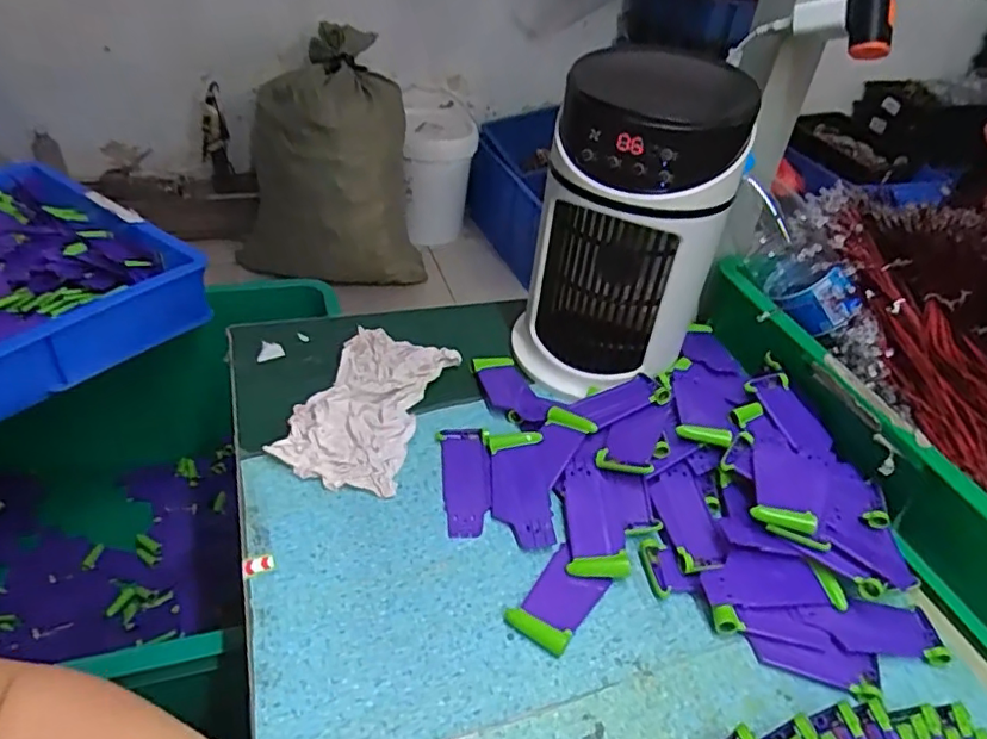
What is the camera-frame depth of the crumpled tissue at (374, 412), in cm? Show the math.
Edges: (404, 341), (328, 489)
Physical span across the line of sight ~ 12.5 cm
Span in the image = sqrt((404 - 328)**2 + (489 - 341)**2) = 166 px
Focal length ~ 670 px
Distance from the camera = focal length * physical span / span in the image = 670 * 12.5 / 166 = 50.5 cm
